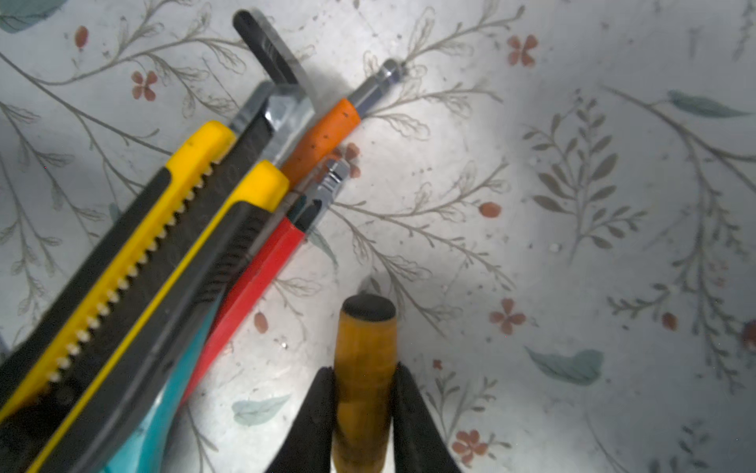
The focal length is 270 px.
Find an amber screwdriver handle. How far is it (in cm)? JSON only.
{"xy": [366, 339], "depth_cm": 8.3}
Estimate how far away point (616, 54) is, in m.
0.096
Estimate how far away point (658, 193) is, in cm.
9.6
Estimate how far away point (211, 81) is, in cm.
10.6
